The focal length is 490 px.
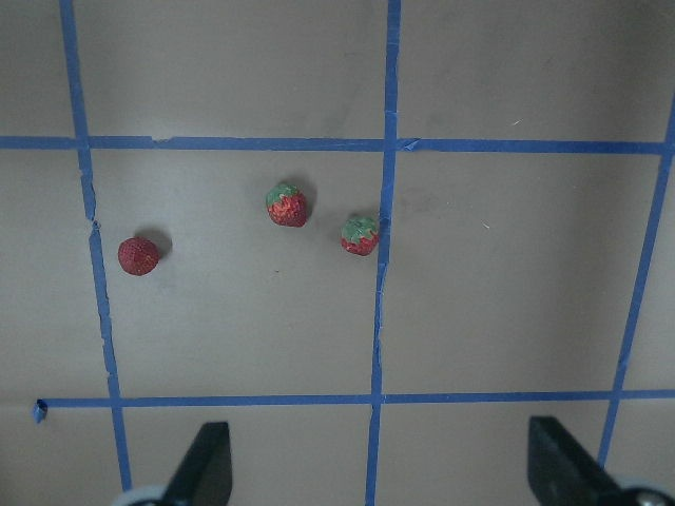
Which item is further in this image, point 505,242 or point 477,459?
point 477,459

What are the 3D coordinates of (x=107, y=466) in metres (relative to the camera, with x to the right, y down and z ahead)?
(-0.224, 0.205, 0.472)

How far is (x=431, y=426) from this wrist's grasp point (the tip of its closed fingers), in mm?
343

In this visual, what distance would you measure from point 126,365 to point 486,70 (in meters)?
0.40

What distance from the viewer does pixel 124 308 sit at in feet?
1.40

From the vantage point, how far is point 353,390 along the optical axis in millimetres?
460

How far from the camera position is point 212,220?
406mm

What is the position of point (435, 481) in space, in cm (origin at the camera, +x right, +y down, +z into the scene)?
(9.7, 23.0, 49.6)

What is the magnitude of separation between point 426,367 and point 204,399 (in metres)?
0.21

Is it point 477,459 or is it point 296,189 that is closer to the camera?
point 296,189

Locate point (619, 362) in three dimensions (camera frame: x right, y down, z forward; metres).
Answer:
(0.266, 0.102, 0.463)

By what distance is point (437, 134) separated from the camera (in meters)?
0.39

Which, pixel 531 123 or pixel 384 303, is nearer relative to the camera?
pixel 531 123

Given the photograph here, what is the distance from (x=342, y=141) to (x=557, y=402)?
0.32 m

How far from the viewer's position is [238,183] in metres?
0.40

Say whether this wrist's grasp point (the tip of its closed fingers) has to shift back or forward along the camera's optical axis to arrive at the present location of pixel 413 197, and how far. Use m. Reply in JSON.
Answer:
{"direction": "forward", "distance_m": 0.247}

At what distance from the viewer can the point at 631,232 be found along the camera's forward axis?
42.5cm

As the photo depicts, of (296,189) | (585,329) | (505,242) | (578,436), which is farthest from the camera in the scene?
(578,436)

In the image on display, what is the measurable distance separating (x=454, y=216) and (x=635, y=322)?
0.20 meters

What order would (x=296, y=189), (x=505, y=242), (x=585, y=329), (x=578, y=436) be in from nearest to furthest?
(x=296, y=189), (x=505, y=242), (x=585, y=329), (x=578, y=436)

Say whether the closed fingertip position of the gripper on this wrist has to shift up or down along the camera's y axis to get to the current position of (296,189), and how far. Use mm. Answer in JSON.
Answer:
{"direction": "up", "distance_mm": 110}

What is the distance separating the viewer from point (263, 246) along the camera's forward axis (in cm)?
41.5

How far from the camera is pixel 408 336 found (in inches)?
17.54

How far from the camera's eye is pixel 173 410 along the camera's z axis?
457 millimetres

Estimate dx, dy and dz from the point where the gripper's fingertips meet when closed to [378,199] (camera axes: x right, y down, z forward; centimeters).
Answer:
(2.0, -10.3, 24.7)

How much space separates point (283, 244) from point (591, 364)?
0.31 m

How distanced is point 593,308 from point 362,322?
0.21 metres
